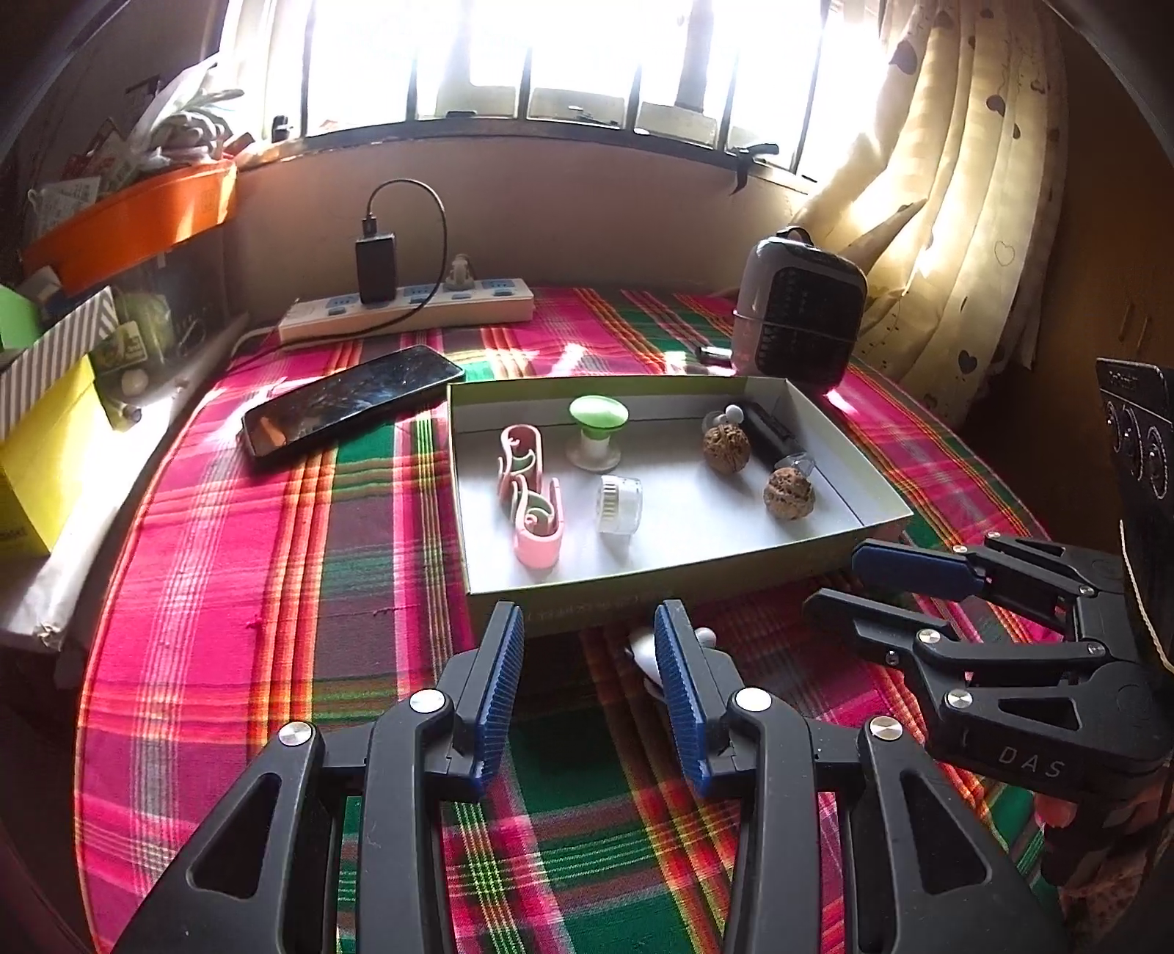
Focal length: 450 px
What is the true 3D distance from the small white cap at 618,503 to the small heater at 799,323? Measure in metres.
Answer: 0.248 metres
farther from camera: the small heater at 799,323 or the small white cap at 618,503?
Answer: the small heater
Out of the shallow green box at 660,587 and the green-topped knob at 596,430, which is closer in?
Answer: the shallow green box
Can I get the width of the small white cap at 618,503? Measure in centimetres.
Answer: 2.1 centimetres
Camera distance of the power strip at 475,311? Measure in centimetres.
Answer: 39.6 centimetres
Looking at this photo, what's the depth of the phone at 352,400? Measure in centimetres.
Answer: 27.0 centimetres
